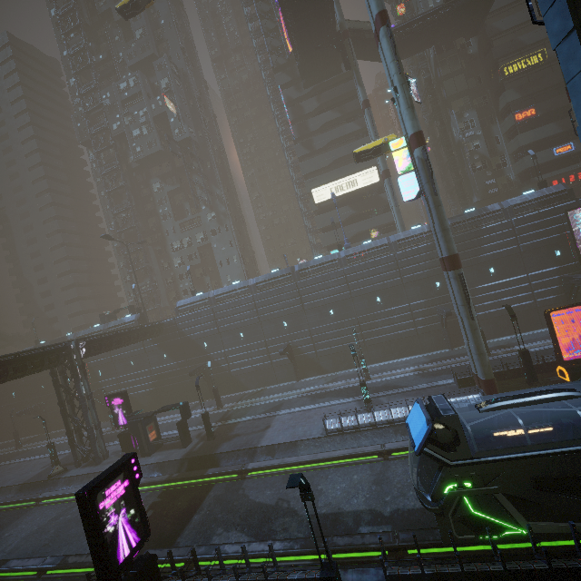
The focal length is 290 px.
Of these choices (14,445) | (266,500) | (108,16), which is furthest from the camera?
(108,16)

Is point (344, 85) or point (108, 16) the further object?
point (108, 16)

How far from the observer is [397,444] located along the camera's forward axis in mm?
18391

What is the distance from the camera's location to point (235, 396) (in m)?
37.4

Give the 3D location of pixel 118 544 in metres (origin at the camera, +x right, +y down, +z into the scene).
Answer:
(-6.17, 9.10, 10.42)

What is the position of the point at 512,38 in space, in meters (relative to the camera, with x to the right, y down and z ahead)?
(29.06, -32.98, 38.03)

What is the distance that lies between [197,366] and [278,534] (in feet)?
85.0

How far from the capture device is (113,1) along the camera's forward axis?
56.2 m

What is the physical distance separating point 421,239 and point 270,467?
2746 centimetres

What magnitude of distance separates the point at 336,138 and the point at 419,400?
4345cm

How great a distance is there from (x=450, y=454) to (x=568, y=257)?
102 feet

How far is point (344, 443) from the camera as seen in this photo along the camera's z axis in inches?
809

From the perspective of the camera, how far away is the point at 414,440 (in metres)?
11.3

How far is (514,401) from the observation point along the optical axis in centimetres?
1080

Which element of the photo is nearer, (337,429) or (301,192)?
(337,429)

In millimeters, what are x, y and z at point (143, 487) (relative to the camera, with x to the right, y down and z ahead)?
(-11521, 15516, 22828)

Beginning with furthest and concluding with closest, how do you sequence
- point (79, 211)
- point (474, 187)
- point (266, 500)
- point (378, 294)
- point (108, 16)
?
point (79, 211)
point (108, 16)
point (474, 187)
point (378, 294)
point (266, 500)

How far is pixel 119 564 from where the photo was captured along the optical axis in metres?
10.3

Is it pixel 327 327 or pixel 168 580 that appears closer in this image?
pixel 168 580

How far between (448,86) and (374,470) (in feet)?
162

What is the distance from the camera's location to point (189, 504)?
1952cm

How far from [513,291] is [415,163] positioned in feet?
63.5

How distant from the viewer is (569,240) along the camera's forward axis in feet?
96.9
